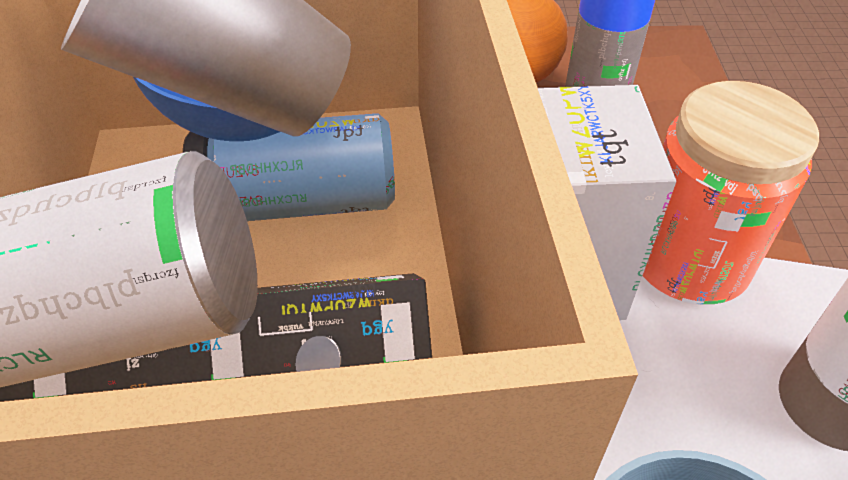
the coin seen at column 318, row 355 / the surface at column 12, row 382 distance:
0.120 metres
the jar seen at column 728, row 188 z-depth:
0.380 metres
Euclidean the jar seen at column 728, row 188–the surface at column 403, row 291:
0.177 metres
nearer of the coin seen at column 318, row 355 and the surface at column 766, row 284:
The coin seen at column 318, row 355
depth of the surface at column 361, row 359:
0.338 metres
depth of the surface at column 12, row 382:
0.259 metres
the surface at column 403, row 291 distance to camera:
0.340 metres
